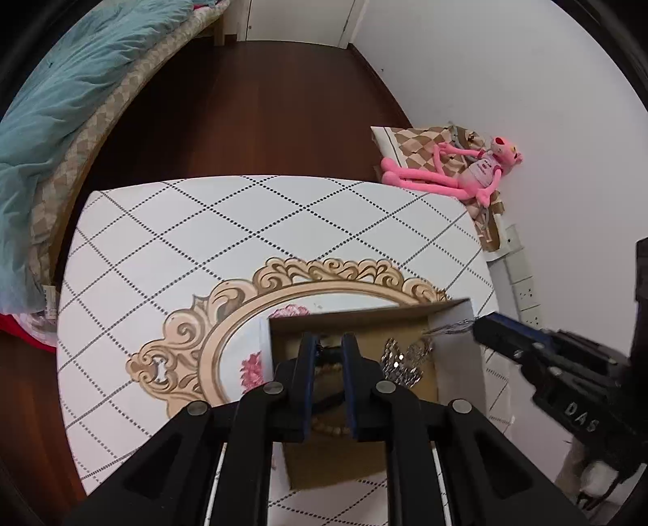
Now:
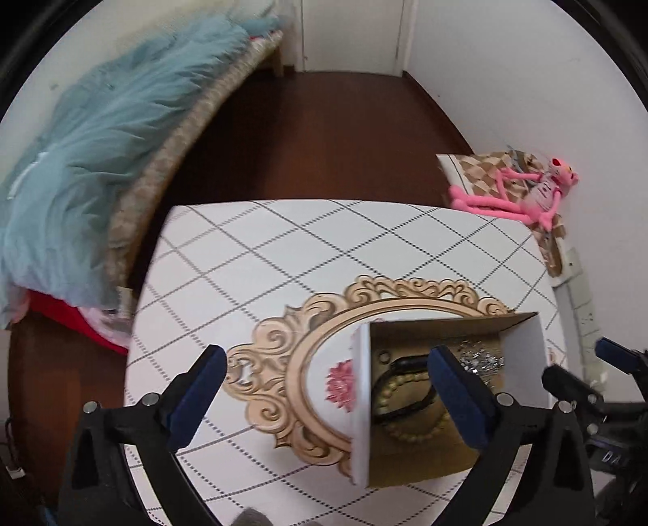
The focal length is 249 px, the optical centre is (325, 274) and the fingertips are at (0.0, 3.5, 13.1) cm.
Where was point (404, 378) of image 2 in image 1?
[322, 369]
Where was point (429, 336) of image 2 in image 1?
[347, 324]
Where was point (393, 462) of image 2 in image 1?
[320, 457]
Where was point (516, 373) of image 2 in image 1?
[446, 361]
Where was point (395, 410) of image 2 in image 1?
[317, 402]
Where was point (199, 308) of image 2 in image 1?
[112, 304]
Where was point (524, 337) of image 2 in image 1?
[454, 323]
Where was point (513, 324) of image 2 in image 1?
[443, 309]
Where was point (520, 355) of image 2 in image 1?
[450, 341]
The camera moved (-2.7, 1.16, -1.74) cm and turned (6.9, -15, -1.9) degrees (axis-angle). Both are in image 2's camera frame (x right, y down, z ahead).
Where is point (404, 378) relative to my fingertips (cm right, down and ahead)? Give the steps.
In image 1: (322, 369)
Lens distortion: too large to triangulate
Estimated depth ≈ 20.7 cm
Right of the camera ≈ 7.2 cm
Down from the camera ≈ 9.5 cm
Offset = (right, down, depth) - fingertips = (7.2, 9.5, 20.7) - (0.0, 3.5, 13.1) = (7.2, 6.0, 7.6) cm
Between the fingers? no
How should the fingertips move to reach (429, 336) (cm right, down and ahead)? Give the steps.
In image 1: (347, 324)
Lens distortion: too large to triangulate
Estimated depth ≈ 21.5 cm
Right of the camera ≈ 9.8 cm
Down from the camera ≈ 5.9 cm
Offset = (right, down, depth) - fingertips = (9.8, 5.9, 21.5) - (0.0, 3.5, 13.1) = (9.8, 2.4, 8.4) cm
Between the fingers? no
